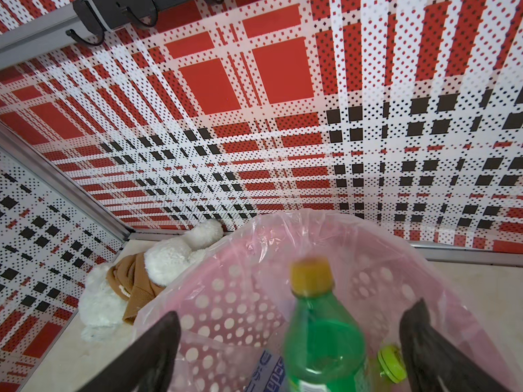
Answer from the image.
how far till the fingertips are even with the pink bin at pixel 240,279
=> 0.116 meters
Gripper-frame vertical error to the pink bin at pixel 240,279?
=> Down 0.091 meters
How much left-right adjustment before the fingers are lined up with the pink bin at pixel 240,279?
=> Left 0.050 meters
